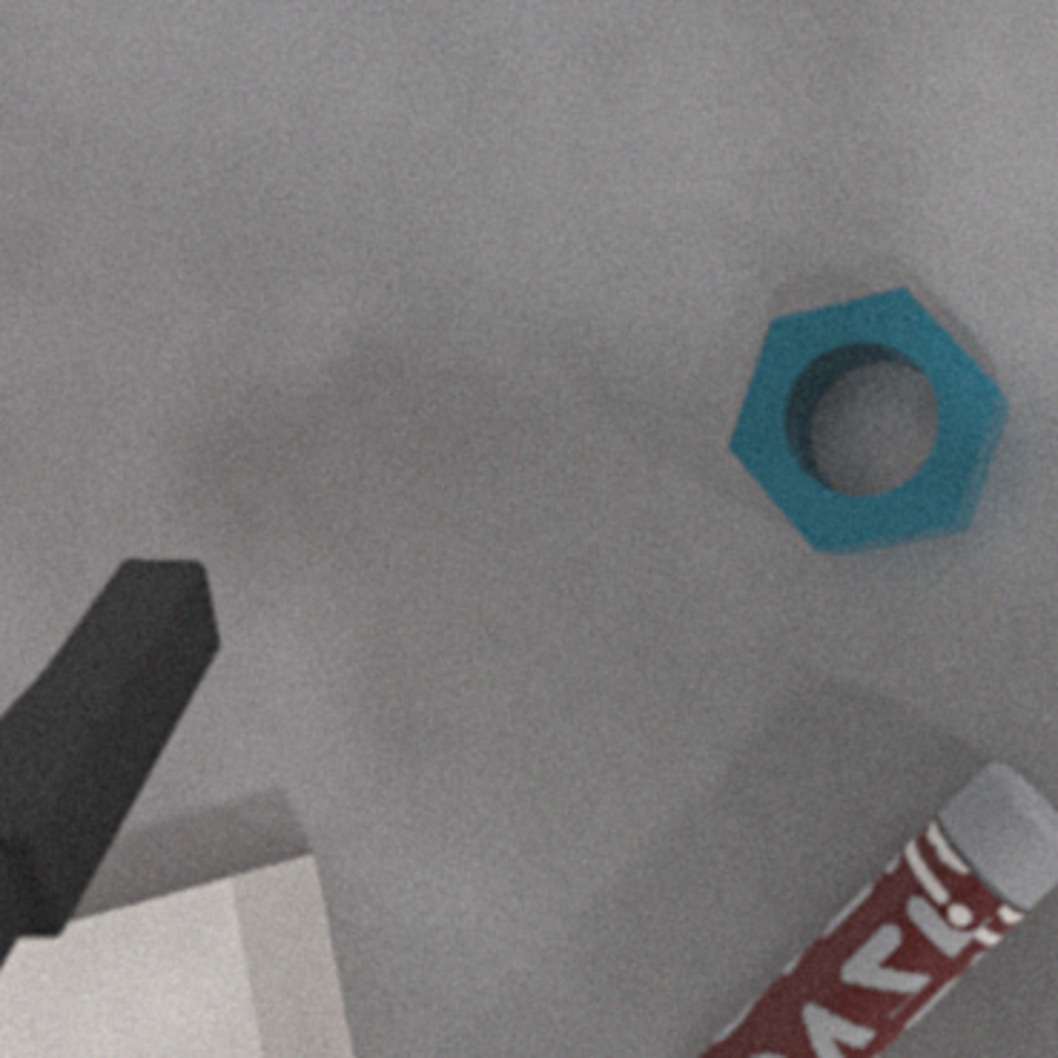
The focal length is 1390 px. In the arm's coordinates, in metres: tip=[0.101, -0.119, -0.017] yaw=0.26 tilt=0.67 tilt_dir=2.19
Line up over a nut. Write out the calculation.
Nut: pixel (795, 399)
Where the gripper would land if lowered vertically: (843, 609)
Error right in the picture ≈ -0.004 m
Error up in the picture ≈ 0.028 m
Picture right, in the arm's axes = (cos(yaw), sin(yaw)) = (cos(0.26), sin(0.26)) = (0.966, 0.257)
Picture up, in the arm's axes = (-sin(yaw), cos(yaw)) = (-0.257, 0.966)
Move = error right × picture right + error up × picture up = -0.004 × (0.966, 0.257) + 0.028 × (-0.257, 0.966) = (-0.011, 0.026) m
Goal = tip + move = (0.101, -0.119) + (-0.011, 0.026) = (0.090, -0.093) m
Distance to move = √((-0.011)² + 0.026²) = 0.028 m
Lined up before moving (within 0.02 m)? 0.028 ≥ 0.02, so no
